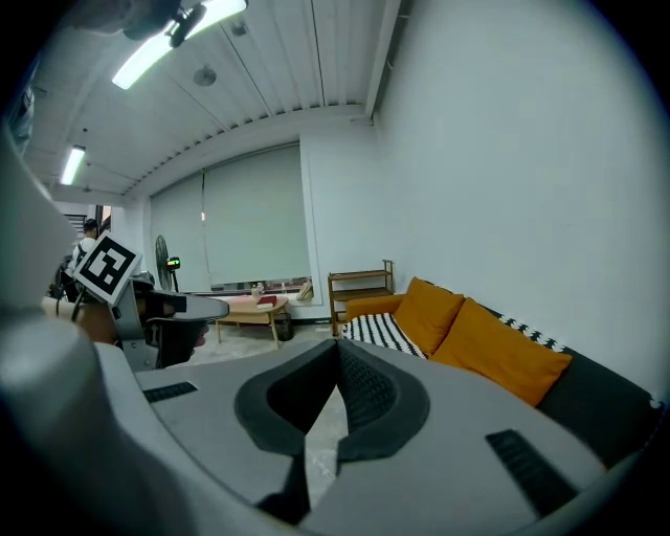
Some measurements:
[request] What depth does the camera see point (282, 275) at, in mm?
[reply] 2152 mm.
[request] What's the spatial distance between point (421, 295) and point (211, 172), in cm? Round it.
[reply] 333 cm.
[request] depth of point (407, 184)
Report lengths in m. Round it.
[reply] 1.34 m.
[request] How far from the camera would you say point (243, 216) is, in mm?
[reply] 2085 mm.
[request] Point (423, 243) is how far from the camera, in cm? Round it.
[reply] 121 cm.
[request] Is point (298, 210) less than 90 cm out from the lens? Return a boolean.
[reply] False
